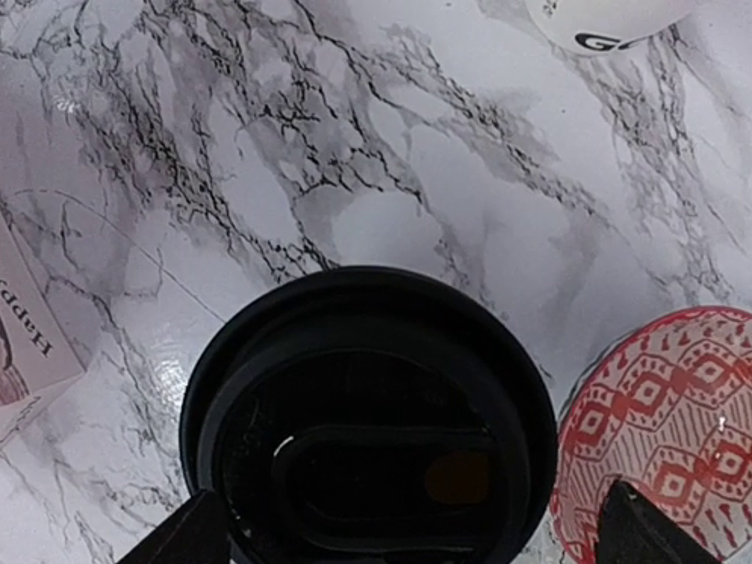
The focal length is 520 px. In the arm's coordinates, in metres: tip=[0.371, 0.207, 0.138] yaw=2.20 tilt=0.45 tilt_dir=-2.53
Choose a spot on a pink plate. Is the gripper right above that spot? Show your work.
Pink plate: pixel (690, 412)
Going straight down, the gripper lands at: (413, 508)
Offset right in the image ≈ 0.131 m
Offset up in the image ≈ -0.021 m, ignoring height (the point only appears above the landing spot because of the viewpoint)
Image right, in the arm's axes = (cos(yaw), sin(yaw)) = (cos(2.20), sin(2.20)) = (-0.589, 0.808)
Image up, in the arm's axes = (-sin(yaw), cos(yaw)) = (-0.808, -0.589)
Move = offset right × image right + offset up × image up = 0.131 × (-0.589, 0.808) + (-0.021) × (-0.808, -0.589) = (-0.060, 0.118) m
Goal = tip + move = (0.371, 0.207) + (-0.060, 0.118) = (0.311, 0.325) m
Length of the move = √((-0.060)² + 0.118²) = 0.132 m
Lined up (within 0.02 m)? 0.132 ≥ 0.02, so no
